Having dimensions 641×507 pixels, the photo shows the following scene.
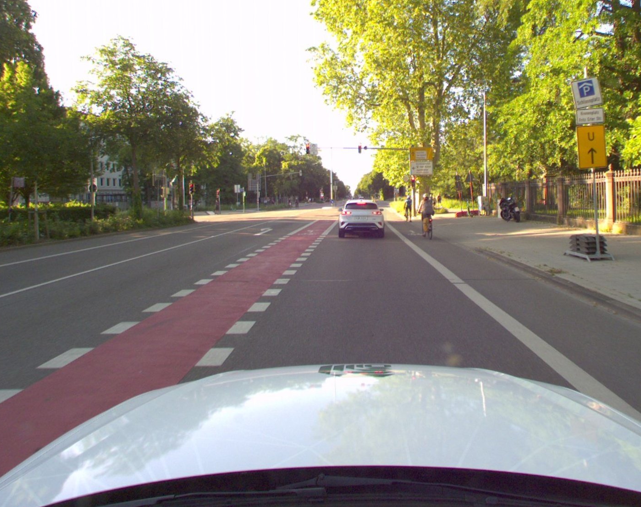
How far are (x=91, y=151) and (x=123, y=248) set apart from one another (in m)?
13.5

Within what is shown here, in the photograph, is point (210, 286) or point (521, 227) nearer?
point (210, 286)

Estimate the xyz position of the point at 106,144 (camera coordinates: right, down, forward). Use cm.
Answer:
(-1232, -631, 2602)

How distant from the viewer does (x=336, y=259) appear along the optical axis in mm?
11230

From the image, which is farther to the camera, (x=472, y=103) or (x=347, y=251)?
(x=472, y=103)

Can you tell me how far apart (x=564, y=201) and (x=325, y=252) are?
442 inches

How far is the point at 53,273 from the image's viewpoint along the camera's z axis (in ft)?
34.4

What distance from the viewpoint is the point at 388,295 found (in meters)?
7.01

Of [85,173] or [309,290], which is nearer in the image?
[309,290]

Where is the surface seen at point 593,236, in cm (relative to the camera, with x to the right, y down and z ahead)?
(854, -53, 1335)

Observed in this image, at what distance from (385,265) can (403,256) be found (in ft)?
6.07

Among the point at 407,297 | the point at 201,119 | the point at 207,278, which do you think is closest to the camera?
the point at 407,297

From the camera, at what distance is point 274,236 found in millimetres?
18740

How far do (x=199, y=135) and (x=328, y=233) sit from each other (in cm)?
1744

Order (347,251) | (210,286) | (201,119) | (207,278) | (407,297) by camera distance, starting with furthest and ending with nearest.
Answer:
(201,119) > (347,251) > (207,278) > (210,286) > (407,297)

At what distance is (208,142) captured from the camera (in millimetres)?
34118

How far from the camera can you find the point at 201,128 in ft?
103

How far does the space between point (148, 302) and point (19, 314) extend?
163 cm

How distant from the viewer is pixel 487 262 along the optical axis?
10.3 metres

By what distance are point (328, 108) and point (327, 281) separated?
28.3m

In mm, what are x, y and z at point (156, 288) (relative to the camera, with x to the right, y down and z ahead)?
(-2906, 577, 8318)

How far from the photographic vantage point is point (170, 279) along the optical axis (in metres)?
9.20

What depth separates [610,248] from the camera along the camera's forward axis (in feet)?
34.4
